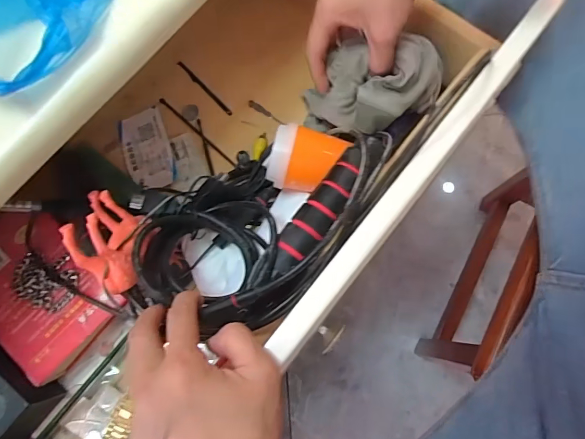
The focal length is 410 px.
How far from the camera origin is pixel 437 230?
710 mm

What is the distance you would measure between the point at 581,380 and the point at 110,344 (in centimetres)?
36.5

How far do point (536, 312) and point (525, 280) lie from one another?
7.6 centimetres

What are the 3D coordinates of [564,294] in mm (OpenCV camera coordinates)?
(198, 54, 298)

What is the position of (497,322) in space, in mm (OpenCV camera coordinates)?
(198, 100, 396)

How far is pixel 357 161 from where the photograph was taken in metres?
0.32

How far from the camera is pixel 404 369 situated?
67.3 cm

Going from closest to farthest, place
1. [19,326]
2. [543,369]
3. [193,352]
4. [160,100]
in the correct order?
[193,352] < [543,369] < [19,326] < [160,100]

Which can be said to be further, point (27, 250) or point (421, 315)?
point (421, 315)

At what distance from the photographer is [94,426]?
371mm

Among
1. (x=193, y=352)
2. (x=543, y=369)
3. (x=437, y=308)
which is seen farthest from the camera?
(x=437, y=308)

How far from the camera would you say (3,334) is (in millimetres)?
343

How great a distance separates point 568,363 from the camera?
0.889 ft

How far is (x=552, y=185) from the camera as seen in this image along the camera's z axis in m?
0.34

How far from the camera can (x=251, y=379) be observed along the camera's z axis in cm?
22.4

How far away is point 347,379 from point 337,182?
0.46m

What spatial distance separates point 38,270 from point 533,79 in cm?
45.1

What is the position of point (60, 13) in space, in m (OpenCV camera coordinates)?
(-0.134, -0.119, 0.237)

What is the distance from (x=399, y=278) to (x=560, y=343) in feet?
1.39

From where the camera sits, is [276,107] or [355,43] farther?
[276,107]

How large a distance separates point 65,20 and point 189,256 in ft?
0.68

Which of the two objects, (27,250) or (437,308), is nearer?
(27,250)

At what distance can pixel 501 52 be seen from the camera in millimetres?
299
